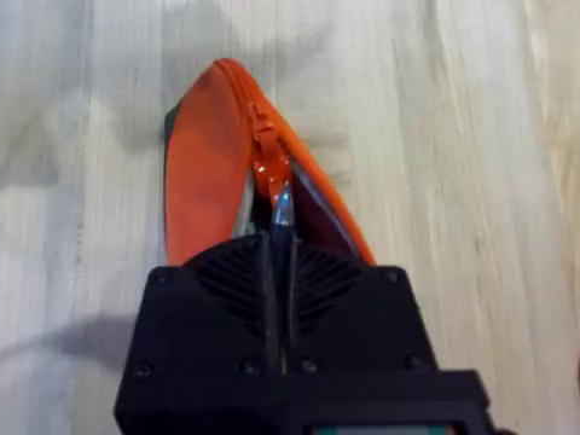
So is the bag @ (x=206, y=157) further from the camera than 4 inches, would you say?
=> yes
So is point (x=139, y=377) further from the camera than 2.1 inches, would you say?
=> yes
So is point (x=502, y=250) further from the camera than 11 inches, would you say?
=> yes
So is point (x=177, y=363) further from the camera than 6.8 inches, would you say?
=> no
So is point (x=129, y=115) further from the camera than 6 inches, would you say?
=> yes
